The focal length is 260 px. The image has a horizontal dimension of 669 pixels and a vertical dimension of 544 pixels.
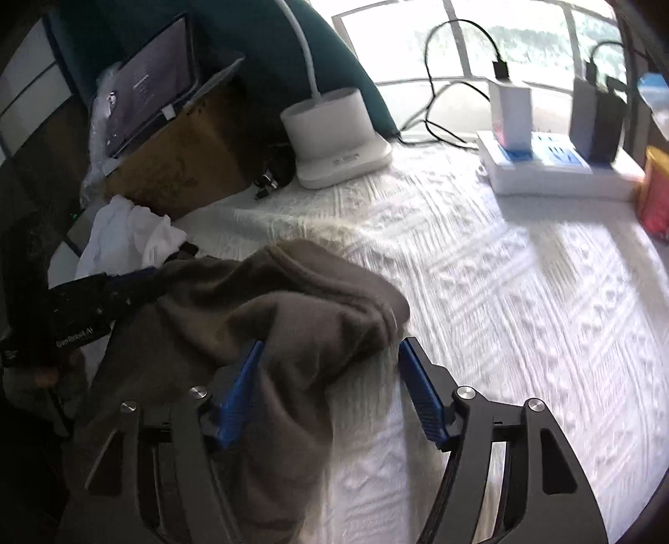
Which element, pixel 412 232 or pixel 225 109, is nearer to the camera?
pixel 412 232

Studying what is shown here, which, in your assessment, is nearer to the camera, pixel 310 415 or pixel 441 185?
pixel 310 415

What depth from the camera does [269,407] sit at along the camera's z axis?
97mm

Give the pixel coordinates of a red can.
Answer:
[656,197]

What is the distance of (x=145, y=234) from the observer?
0.240 metres

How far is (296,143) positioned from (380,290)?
8.51 inches

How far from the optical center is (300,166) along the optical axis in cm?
27.2

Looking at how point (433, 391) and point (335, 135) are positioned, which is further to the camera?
point (335, 135)

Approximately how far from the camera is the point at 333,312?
115 mm

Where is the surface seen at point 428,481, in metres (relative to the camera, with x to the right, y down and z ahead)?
(0.042, 0.090, 0.078)

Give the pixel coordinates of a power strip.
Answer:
(543, 168)

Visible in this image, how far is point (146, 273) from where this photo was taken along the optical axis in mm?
180

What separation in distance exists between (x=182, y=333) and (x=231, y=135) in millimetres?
243

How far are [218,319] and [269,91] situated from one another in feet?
0.888

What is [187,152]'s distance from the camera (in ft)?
0.827

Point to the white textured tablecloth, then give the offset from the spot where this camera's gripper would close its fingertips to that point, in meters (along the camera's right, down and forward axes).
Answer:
(523, 314), offset (0.105, -0.013, -0.017)

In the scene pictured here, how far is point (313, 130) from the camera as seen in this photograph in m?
0.244

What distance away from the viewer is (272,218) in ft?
0.754

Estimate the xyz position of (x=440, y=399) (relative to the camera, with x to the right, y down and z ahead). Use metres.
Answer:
(0.035, 0.041, 0.071)

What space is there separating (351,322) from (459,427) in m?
0.064
